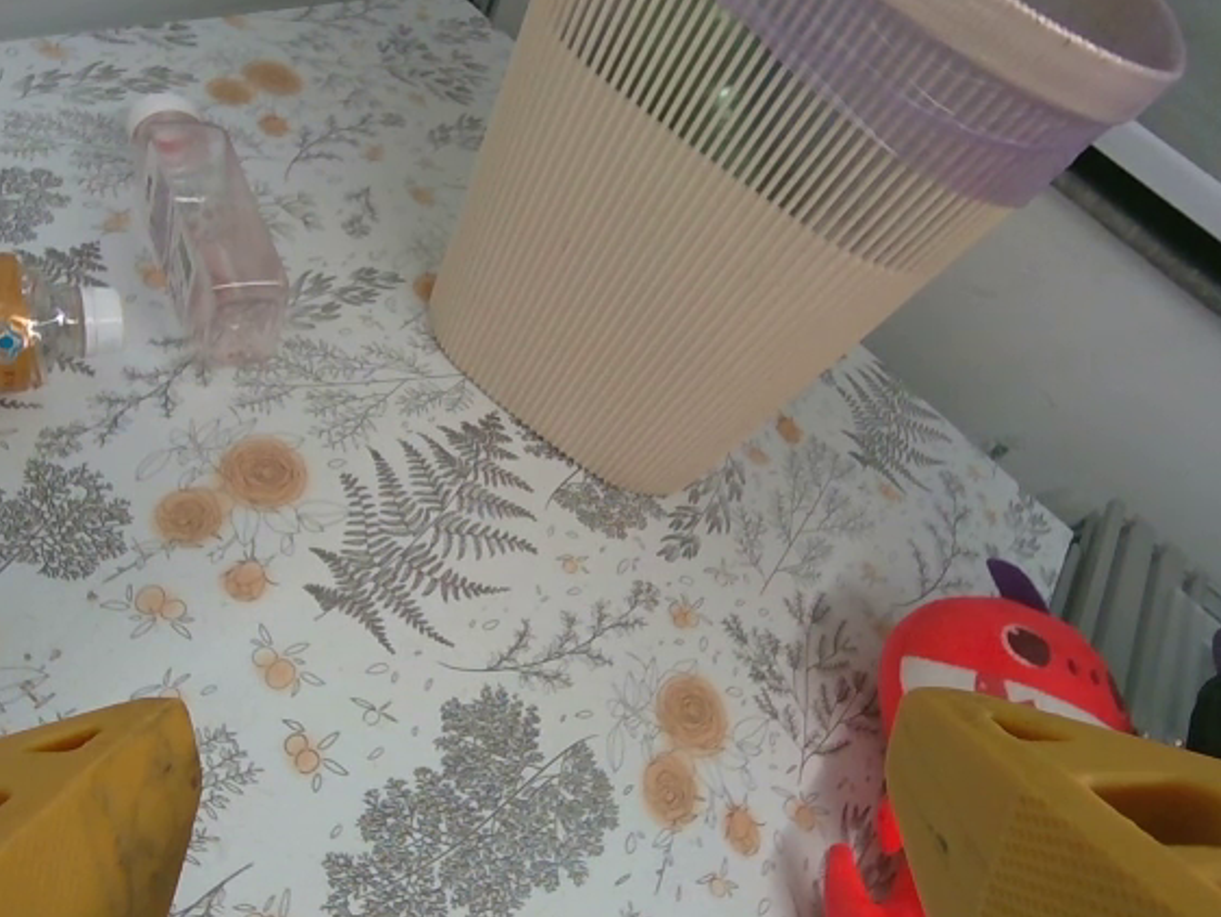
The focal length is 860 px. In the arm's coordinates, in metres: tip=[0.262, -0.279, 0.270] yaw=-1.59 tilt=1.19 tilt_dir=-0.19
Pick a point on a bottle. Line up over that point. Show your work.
Bottle: pixel (214, 244)
Where the gripper would land: below the picture
Offset right in the picture ≈ -0.080 m
Offset up in the picture ≈ 0.283 m
Picture right, in the arm's axes = (cos(yaw), sin(yaw)) = (cos(-1.59), sin(-1.59)) = (-0.019, -1.000)
Picture up, in the arm's axes = (-sin(yaw), cos(yaw)) = (1.000, -0.019)
Move = offset right × picture right + offset up × picture up = -0.080 × (-0.019, -1.000) + 0.283 × (1.000, -0.019) = (0.285, 0.075) m
Target = tip + move = (0.262, -0.279) + (0.285, 0.075) = (0.547, -0.204) m
Distance to move = √(0.285² + 0.075²) = 0.295 m
Lined up already (within 0.02 m)? 0.295 ≥ 0.02, so no
